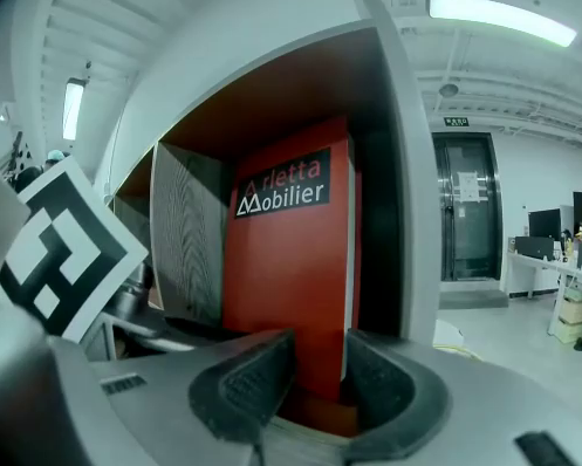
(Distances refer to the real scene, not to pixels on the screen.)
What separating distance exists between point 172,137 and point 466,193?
11.483ft

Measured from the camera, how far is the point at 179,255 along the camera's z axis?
0.719 feet

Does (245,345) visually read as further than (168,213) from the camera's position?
No

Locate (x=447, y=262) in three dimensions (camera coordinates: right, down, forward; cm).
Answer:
(248.2, 45.2, 214.1)

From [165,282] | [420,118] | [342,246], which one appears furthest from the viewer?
[165,282]

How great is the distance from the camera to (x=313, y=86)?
0.121 m

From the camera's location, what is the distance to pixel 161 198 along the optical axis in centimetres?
20.1

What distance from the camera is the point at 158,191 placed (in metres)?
0.198

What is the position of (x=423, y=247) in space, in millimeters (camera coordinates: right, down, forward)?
(54, 6, 61)

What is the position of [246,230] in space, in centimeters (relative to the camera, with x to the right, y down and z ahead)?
(-4.3, -0.3, 17.0)

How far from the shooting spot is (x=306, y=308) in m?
0.130

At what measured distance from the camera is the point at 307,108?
148 millimetres

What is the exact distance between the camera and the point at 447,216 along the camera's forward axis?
215.7cm

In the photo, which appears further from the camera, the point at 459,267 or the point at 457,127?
the point at 459,267

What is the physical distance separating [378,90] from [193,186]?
247 mm

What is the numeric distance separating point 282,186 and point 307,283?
84 mm

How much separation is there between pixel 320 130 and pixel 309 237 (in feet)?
0.347

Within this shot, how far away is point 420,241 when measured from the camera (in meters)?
0.062

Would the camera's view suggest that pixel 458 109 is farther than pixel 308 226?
Yes

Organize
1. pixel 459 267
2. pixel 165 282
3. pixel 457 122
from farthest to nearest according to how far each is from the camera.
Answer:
pixel 459 267 → pixel 457 122 → pixel 165 282

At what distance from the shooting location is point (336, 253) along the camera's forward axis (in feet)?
0.398

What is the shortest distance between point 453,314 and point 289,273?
2.754 m

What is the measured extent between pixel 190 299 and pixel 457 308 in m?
3.033
